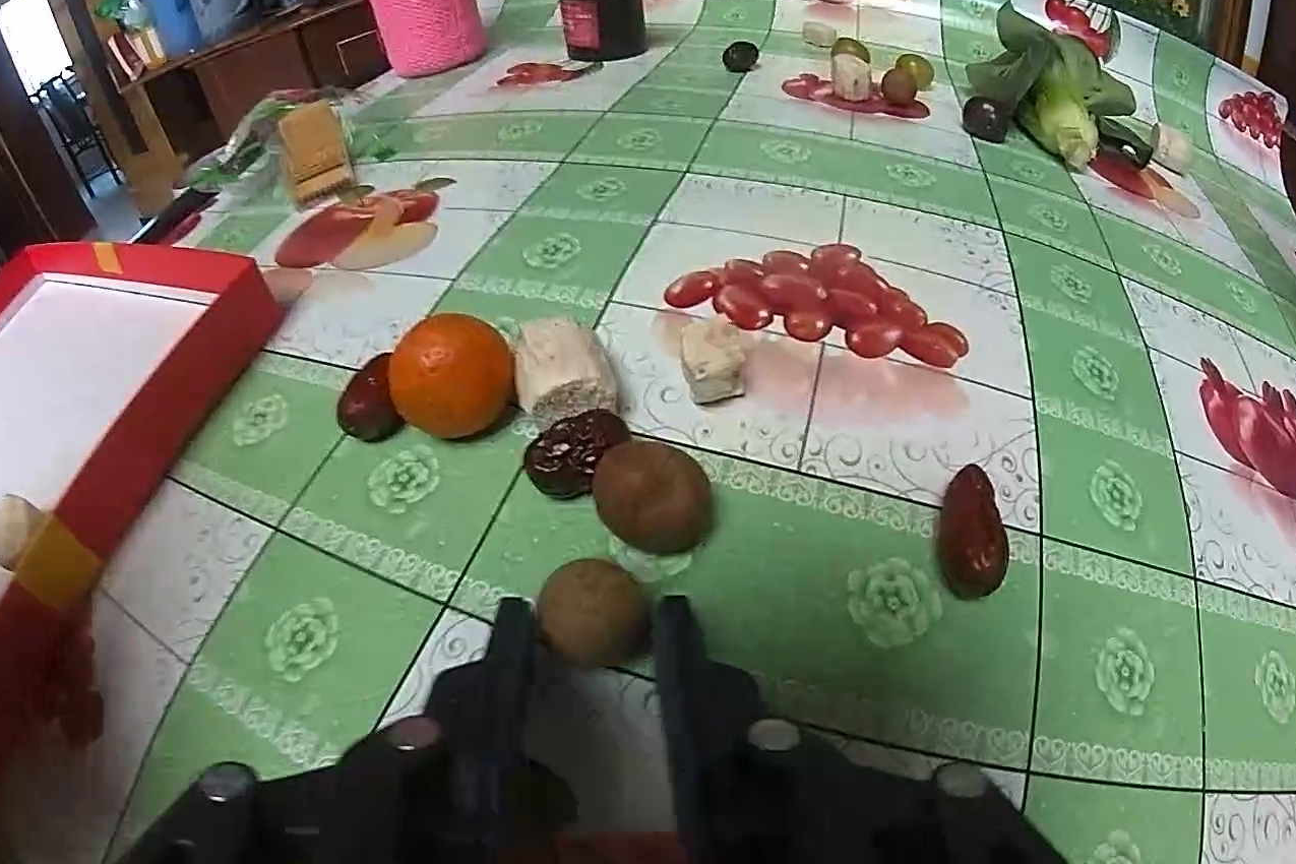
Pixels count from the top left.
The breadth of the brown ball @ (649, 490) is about 26 mm.
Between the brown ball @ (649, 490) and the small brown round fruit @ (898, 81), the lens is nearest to the brown ball.
